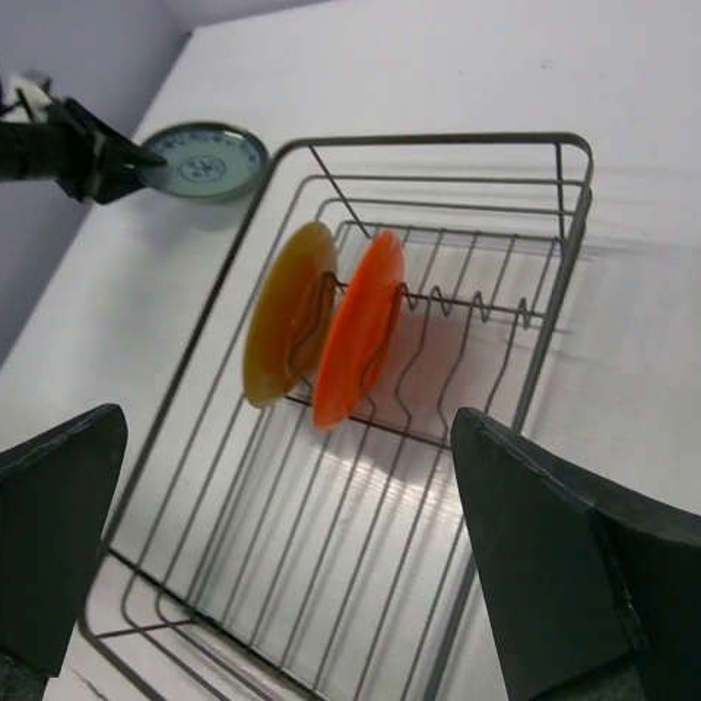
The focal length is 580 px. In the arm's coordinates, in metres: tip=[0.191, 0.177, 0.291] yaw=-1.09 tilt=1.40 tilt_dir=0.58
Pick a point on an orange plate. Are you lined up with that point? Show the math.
Orange plate: pixel (364, 322)
Spot straight below the gripper: (525, 562)
Gap right in the picture: about -0.051 m
Gap up in the picture: about 0.130 m
Picture right, in the arm's axes = (cos(yaw), sin(yaw)) = (cos(-1.09), sin(-1.09)) = (0.462, -0.887)
Picture up, in the arm's axes = (-sin(yaw), cos(yaw)) = (0.887, 0.462)
Move = gap right * picture right + gap up * picture up = -0.051 * (0.462, -0.887) + 0.130 * (0.887, 0.462) = (0.092, 0.105) m
Target = tip + move = (0.191, 0.177) + (0.092, 0.105) = (0.283, 0.282) m
Length of the move = sqrt(0.092^2 + 0.105^2) = 0.140 m
Lined up (within 0.02 m)? 0.140 >= 0.02, so no
